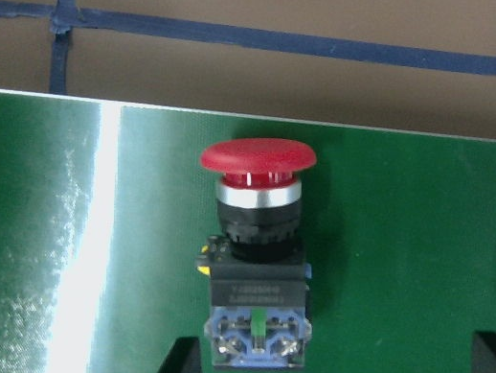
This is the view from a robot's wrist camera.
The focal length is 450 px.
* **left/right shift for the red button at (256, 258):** Left 2.7cm.
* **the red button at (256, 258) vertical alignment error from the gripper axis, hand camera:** Up 3.1cm.
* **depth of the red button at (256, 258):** 15.6cm.
